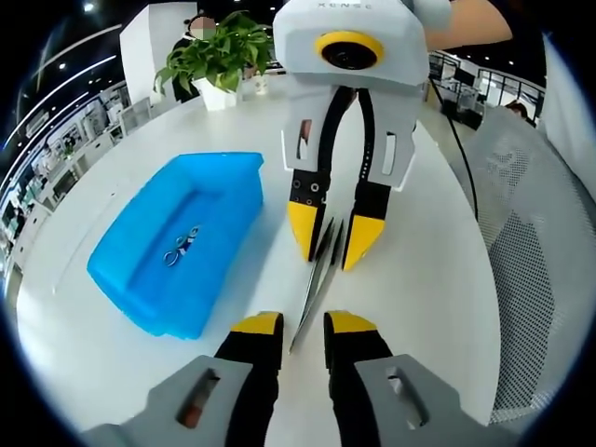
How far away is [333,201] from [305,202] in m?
0.08

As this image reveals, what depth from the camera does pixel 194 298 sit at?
0.342 feet

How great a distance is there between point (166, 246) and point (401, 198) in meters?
0.26

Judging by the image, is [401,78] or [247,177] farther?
[247,177]

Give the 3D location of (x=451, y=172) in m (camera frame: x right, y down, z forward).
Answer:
(0.240, -0.083, 0.241)

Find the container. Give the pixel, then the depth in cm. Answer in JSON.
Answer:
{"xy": [219, 167], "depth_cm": 18.7}

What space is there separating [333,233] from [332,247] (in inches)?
0.59

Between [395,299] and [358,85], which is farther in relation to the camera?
[395,299]

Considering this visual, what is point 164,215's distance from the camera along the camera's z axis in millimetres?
182

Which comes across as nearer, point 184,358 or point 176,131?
point 184,358

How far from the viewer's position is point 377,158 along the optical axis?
106mm

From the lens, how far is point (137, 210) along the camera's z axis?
0.15m

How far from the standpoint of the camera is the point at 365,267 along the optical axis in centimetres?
14.7

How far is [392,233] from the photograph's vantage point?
0.554 feet

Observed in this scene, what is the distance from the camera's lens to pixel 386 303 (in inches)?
4.97

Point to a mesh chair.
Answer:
(531, 242)

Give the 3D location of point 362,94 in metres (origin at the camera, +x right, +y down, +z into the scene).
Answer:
(0.037, -0.079, 0.097)

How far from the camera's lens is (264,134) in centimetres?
33.0

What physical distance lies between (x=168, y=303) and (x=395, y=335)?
0.466ft
